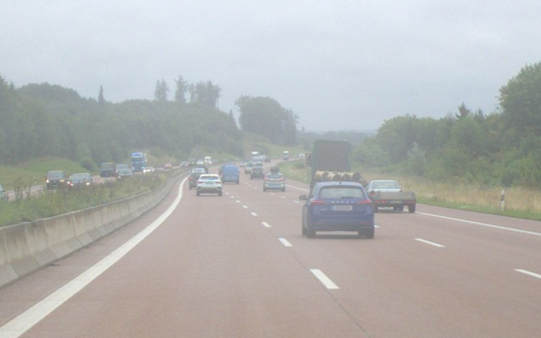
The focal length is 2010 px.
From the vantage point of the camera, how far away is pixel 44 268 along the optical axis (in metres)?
31.3

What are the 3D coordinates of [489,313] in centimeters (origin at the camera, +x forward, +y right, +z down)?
(2308, 251, 165)

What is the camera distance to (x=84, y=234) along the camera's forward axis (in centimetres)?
4120

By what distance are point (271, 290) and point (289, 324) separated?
6367mm

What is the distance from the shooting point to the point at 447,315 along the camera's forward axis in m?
22.7

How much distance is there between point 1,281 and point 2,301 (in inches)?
70.7

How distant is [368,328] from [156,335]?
2.39m

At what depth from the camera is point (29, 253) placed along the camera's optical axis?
30561 millimetres

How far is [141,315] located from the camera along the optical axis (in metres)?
22.3

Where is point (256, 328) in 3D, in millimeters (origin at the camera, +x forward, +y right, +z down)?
(20413, -147, 1613)

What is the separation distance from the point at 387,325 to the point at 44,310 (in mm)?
4393

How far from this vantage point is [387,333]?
19.9 metres

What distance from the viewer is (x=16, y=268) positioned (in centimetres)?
2824

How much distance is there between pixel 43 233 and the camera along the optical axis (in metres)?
33.1

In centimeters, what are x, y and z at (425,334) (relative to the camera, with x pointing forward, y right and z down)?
(1959, 151, 160)

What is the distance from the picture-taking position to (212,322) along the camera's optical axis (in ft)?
69.8
